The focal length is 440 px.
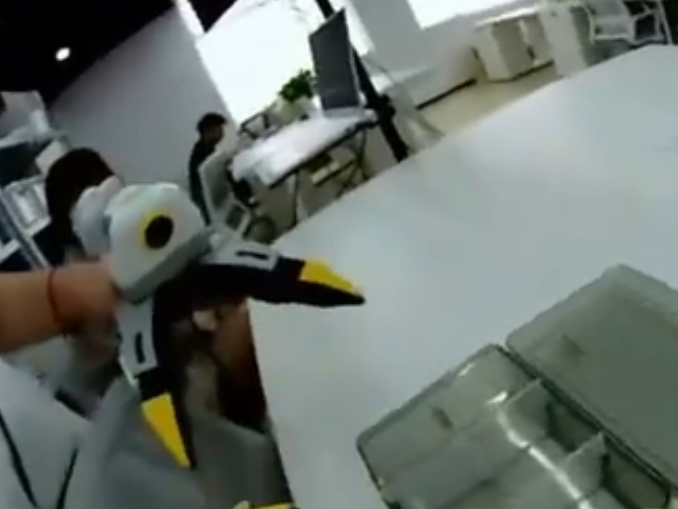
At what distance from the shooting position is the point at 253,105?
183.51 inches

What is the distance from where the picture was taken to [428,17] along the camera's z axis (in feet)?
15.026

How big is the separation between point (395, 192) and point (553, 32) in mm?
3645

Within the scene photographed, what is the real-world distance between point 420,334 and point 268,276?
0.539 feet

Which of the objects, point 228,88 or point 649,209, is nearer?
point 649,209

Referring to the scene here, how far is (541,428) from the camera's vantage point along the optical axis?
24.1cm

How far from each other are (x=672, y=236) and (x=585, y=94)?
0.564m

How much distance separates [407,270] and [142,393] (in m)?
0.339

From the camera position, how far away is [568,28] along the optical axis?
121.77 inches

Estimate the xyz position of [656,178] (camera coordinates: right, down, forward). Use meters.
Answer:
(0.348, -0.101, 0.401)

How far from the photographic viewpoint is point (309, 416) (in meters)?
0.391

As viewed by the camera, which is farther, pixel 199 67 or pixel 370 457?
pixel 199 67

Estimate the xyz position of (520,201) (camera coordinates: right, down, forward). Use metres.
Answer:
(0.219, -0.070, 0.509)

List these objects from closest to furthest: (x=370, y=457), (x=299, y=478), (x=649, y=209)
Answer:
(x=370, y=457) < (x=299, y=478) < (x=649, y=209)

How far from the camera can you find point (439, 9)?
4.542 meters

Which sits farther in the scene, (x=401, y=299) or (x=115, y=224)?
(x=401, y=299)

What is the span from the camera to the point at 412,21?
180.61 inches

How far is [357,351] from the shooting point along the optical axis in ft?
1.411

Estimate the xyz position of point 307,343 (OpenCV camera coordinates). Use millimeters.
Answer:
(-37, 99, 496)

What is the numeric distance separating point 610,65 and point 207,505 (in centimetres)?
115.3

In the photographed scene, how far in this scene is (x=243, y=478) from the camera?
1.093ft

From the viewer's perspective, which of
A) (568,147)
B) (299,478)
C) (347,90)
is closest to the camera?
(299,478)

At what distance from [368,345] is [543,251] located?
199 millimetres
